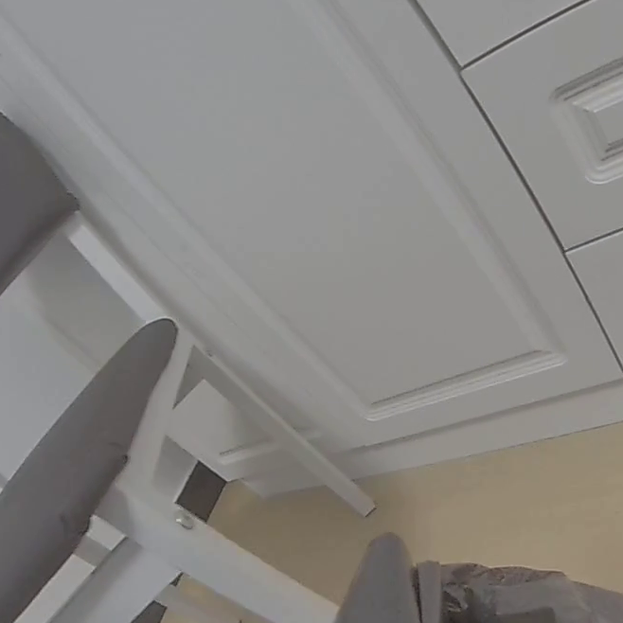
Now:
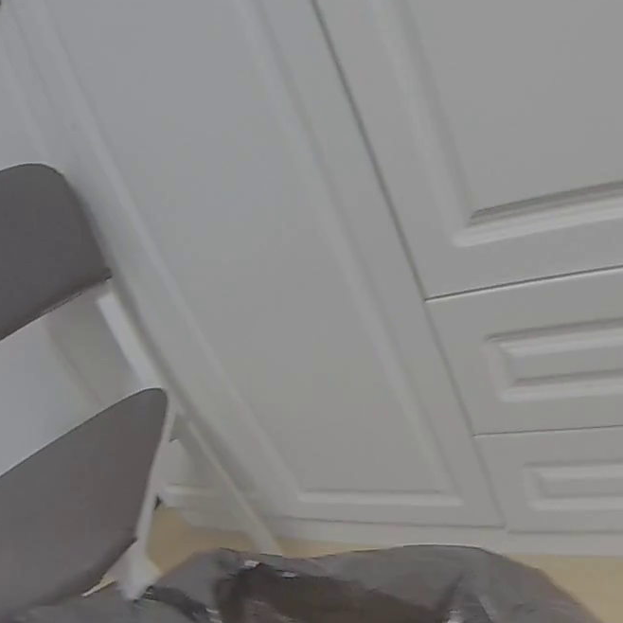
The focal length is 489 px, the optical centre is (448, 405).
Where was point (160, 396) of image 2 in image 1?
[165, 328]
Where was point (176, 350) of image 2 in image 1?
[172, 269]
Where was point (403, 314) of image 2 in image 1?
[436, 102]
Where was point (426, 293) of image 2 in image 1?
[458, 60]
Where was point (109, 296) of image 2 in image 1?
[82, 230]
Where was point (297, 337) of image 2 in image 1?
[310, 192]
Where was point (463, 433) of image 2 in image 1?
[550, 254]
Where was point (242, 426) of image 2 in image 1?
[278, 345]
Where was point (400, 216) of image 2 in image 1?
out of view
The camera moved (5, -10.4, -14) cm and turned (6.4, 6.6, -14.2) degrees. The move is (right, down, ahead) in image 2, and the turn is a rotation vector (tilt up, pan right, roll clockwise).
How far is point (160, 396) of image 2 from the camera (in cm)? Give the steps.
Same point in image 1: (165, 328)
Lens distortion: too large to triangulate
Depth by eye ≈ 60.5 cm
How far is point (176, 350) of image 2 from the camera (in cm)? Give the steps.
Same point in image 1: (172, 269)
Lens distortion: too large to triangulate
Depth by eye ≈ 66.6 cm
